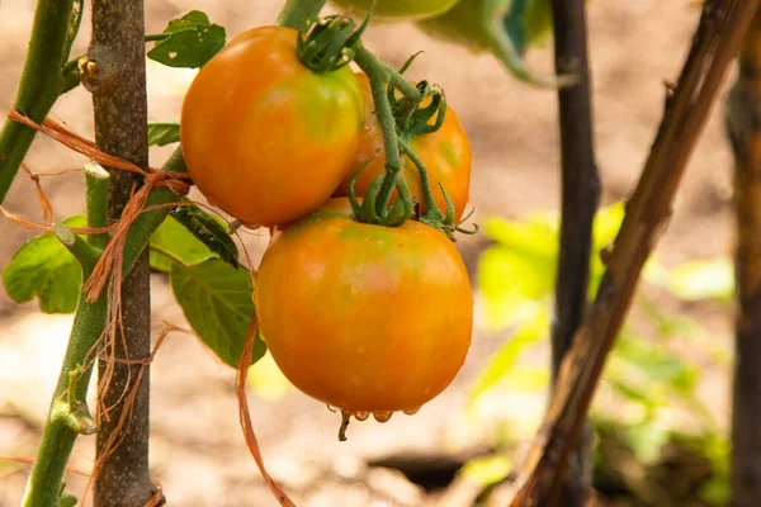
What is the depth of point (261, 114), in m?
0.858
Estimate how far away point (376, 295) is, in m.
0.866
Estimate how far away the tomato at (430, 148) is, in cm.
89.6
